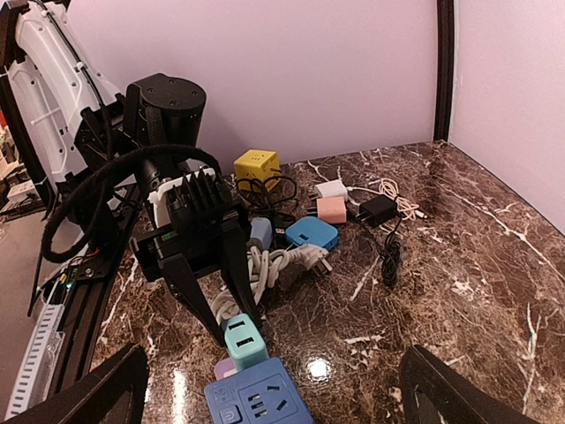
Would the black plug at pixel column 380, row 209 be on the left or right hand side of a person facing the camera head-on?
Left.

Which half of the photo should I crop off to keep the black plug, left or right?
Left.

